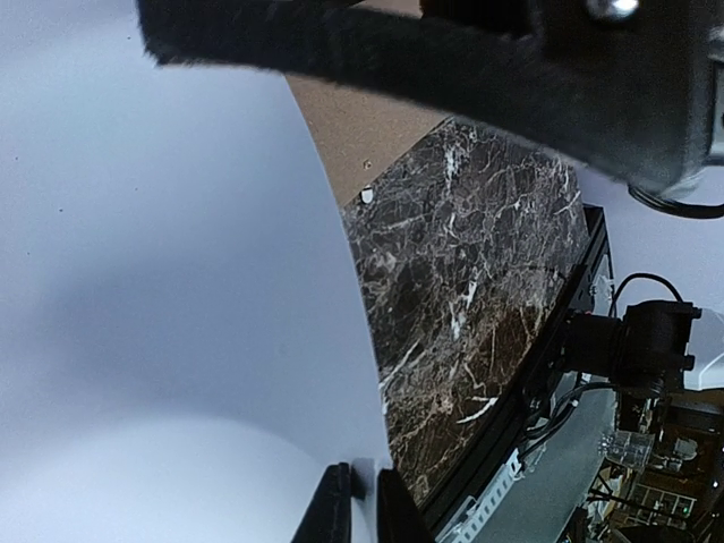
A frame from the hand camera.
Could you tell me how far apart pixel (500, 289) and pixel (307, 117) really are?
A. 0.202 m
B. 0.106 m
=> A
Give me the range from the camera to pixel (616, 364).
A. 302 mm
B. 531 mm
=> A
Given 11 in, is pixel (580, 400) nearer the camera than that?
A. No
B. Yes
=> A
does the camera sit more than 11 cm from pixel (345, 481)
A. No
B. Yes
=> A
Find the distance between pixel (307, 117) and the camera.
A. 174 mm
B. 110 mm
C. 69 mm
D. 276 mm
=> A
